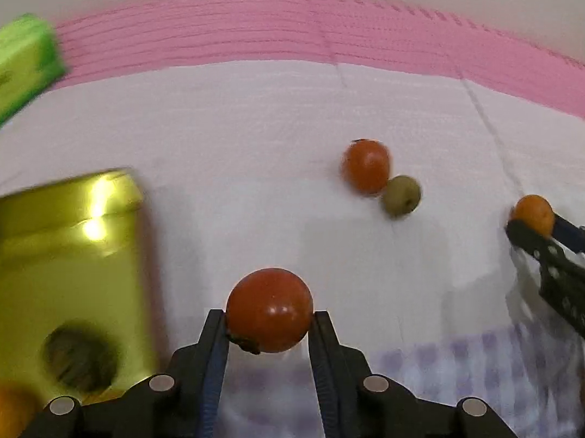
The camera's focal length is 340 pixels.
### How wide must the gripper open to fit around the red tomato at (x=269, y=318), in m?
0.032 m

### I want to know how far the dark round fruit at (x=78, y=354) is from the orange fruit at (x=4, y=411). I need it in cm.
6.3 cm

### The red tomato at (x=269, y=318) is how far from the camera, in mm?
111 mm

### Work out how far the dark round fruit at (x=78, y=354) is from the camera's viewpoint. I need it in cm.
13.9 cm

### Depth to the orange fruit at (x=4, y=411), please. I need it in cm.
11.9 cm

